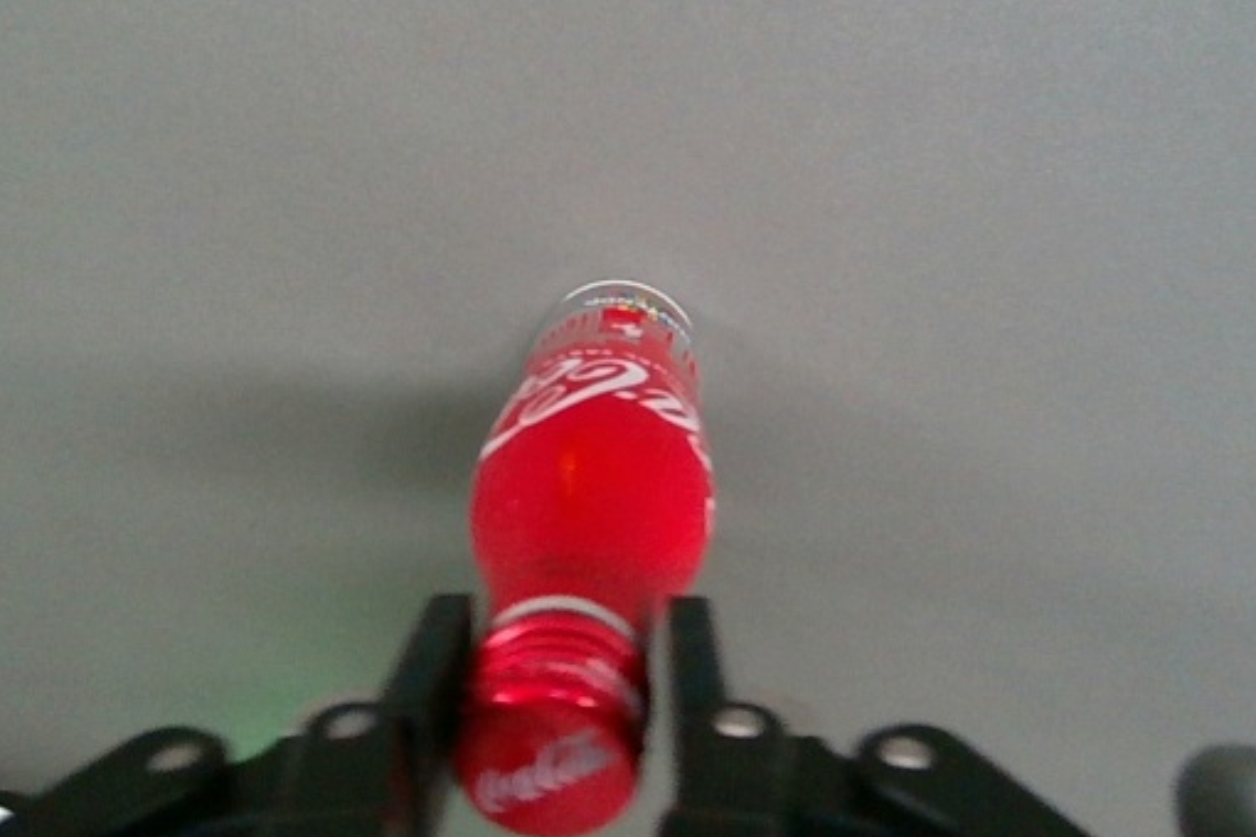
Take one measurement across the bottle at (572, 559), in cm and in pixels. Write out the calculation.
Real span ≈ 4.0 cm
Edges: (474, 555), (700, 565)
Span in pixels = sqrt((700 - 474)^2 + (565 - 555)^2) = 226 px
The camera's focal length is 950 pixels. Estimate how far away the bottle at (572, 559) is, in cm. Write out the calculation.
Distance = focal length * real span / span in pixels = 950 * 4.0 / 226 = 16.8 cm
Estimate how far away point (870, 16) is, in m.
0.275
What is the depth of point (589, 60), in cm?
28.1
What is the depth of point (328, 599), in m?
0.330
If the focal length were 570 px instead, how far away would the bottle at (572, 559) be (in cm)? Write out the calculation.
Distance = focal length * real span / span in pixels = 570 * 4.0 / 226 = 10.1 cm
